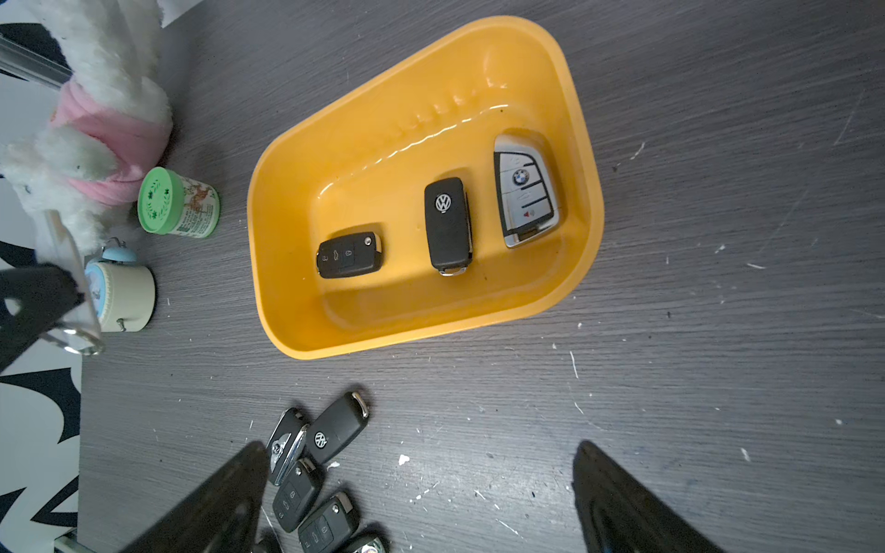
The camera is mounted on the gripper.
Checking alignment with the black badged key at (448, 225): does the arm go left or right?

Right

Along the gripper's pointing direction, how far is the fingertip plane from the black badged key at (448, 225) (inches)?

6.3 in

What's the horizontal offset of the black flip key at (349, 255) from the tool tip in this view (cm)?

Left by 7.1 cm

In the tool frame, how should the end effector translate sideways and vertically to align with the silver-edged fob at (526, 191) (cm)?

Right by 6.4 cm, up by 4.3 cm

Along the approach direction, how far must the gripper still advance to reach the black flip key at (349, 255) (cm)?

18.2 cm

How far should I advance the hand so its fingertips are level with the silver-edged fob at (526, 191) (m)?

0.151 m

